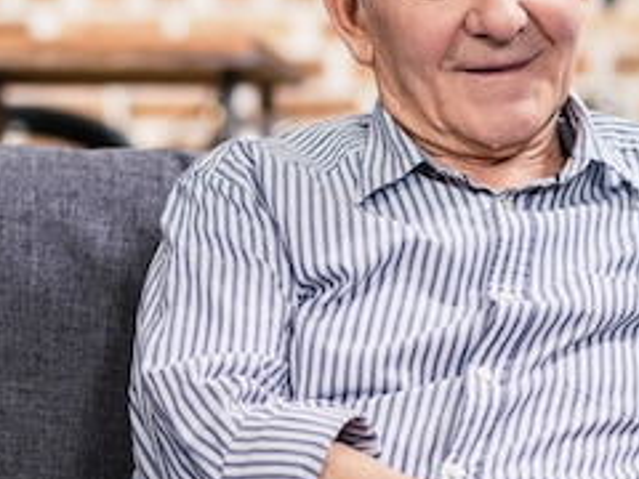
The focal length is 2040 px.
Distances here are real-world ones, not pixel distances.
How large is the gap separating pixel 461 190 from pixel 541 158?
139mm

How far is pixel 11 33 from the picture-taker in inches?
166

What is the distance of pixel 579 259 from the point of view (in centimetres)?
182

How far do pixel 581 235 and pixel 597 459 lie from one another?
0.22 metres

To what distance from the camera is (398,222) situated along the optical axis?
1.83 m

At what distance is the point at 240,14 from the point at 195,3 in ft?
0.38

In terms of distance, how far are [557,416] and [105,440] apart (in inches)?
17.0

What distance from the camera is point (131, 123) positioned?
5021 millimetres

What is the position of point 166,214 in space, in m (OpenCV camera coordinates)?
(-0.14, -0.02, 1.87)

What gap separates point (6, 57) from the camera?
3887mm

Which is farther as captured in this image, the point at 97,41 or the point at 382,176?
the point at 97,41

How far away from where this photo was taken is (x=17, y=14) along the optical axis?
5059mm

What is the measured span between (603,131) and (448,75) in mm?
166

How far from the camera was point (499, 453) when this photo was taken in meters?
1.71

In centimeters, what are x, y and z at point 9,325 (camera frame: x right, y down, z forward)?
(-29, 8, 192)

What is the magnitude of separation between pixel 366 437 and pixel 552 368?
20cm

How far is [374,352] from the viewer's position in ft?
5.78

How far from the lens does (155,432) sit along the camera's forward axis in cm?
171

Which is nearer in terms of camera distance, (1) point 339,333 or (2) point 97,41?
(1) point 339,333

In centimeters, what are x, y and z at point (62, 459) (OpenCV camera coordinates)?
(-24, 20, 188)

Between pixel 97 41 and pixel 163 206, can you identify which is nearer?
pixel 163 206
